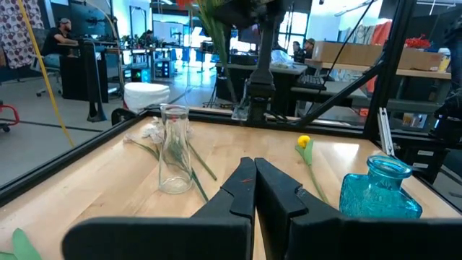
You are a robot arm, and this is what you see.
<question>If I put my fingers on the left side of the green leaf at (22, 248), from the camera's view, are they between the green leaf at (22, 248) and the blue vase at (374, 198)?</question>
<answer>no</answer>
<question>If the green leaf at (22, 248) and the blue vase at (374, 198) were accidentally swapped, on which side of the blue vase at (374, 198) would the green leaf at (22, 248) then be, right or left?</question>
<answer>right</answer>
